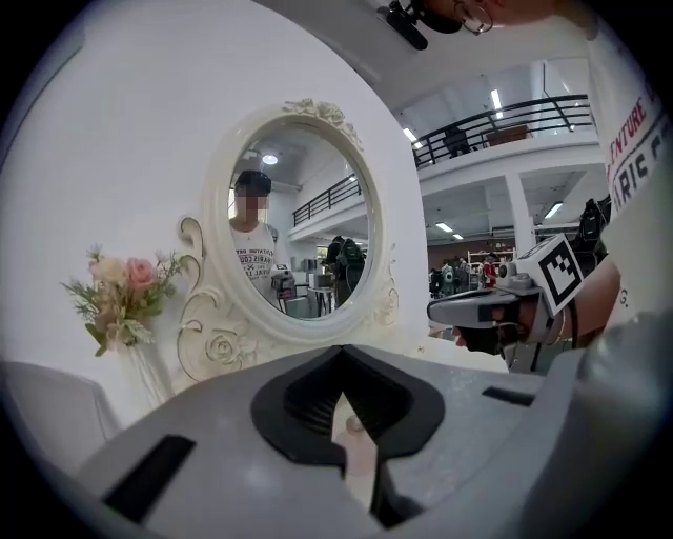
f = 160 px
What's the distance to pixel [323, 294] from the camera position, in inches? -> ~16.9 inches.
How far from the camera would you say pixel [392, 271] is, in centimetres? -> ~59.0 centimetres.
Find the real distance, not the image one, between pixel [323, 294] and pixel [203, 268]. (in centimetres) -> ~28.9 centimetres.
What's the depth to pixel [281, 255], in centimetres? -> ~36.1 centimetres.
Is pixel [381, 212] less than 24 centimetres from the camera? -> No.
